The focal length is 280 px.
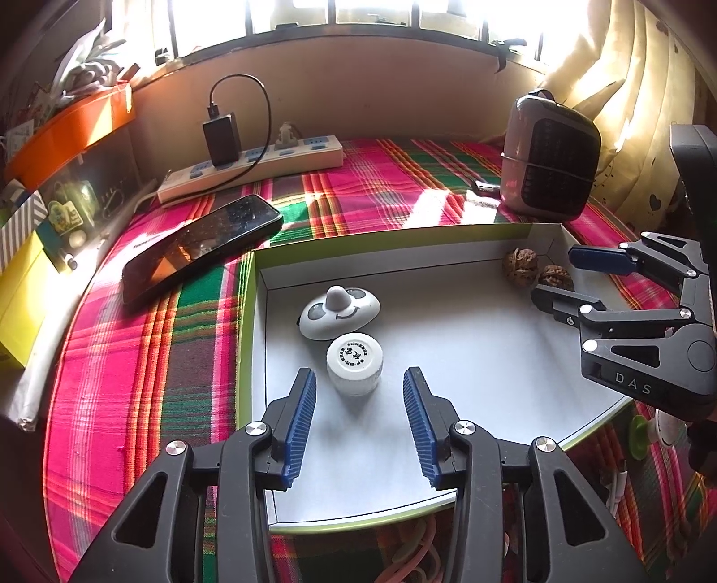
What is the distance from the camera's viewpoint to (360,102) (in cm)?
37.5

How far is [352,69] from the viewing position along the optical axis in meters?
0.328

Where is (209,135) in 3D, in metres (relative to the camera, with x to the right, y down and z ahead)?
(-0.184, -0.208, 0.257)

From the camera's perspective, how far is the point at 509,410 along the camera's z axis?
0.404 feet

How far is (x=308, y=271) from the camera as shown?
0.567ft

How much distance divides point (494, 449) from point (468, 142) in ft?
1.718

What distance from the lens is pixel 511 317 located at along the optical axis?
161 millimetres

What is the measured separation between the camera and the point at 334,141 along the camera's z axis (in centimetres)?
31.8

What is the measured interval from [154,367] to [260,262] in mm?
101

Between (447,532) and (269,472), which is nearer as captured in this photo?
(269,472)

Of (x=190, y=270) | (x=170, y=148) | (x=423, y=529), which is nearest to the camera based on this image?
(x=423, y=529)

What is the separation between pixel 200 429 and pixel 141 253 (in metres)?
0.190

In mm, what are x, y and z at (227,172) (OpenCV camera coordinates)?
(-161, -162, 284)

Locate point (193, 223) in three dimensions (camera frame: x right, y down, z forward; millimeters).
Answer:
(-163, -80, 229)

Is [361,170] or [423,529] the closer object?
[423,529]

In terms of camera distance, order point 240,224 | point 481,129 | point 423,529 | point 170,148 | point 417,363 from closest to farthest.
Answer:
point 423,529, point 417,363, point 240,224, point 170,148, point 481,129

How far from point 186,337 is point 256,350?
67 mm

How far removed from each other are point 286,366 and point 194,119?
1.552ft

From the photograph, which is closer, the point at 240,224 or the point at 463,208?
the point at 240,224

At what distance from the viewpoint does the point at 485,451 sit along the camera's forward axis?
0.065 meters

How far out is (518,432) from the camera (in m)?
0.114

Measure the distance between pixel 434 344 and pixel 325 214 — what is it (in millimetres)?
154

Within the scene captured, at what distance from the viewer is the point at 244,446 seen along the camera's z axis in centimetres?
6.8
